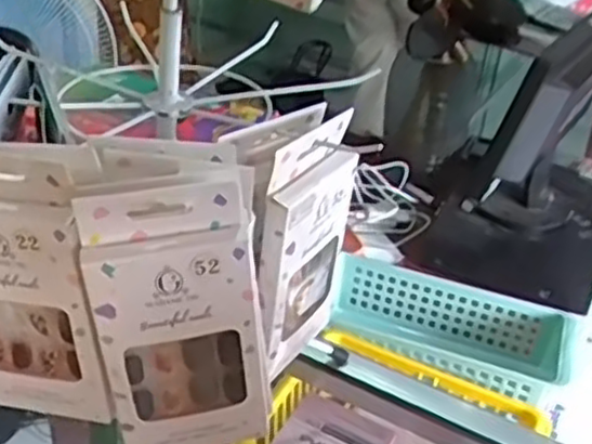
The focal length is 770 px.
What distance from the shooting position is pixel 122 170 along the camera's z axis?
347 millimetres

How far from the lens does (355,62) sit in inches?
112.51

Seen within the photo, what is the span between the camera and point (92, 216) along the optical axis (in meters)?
0.312

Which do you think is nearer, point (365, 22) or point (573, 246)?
point (573, 246)

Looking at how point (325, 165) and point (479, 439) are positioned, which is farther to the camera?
point (479, 439)

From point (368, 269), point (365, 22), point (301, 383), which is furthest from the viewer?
point (365, 22)

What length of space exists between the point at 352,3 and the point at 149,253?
2.039 meters

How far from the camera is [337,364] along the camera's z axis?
558mm

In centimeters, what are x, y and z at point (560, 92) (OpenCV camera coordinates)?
(29.7, -14.5, 86.8)

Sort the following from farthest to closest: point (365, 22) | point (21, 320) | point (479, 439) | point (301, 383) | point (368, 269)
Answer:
point (365, 22) > point (368, 269) > point (301, 383) > point (479, 439) > point (21, 320)

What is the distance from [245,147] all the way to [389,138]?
0.960 meters

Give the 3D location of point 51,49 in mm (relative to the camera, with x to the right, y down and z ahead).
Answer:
(-476, -336, 1512)

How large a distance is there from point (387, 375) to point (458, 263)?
60.2 centimetres

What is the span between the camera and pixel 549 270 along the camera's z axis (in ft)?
3.738

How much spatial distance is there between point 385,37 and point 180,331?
88.79 inches

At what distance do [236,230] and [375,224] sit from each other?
0.813 metres

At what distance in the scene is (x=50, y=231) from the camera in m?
0.321

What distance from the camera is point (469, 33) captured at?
116.4 centimetres

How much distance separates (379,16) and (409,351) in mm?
1677

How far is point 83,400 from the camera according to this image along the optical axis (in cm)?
37.4

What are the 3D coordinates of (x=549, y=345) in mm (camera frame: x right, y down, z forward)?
(300, 147, 916)

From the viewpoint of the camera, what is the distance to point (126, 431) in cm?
36.2

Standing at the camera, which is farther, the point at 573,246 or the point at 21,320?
the point at 573,246
